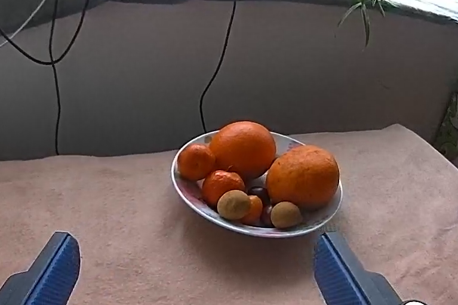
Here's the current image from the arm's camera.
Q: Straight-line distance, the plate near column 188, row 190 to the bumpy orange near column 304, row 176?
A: 11.0 cm
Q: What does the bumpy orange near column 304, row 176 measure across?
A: 6.8 cm
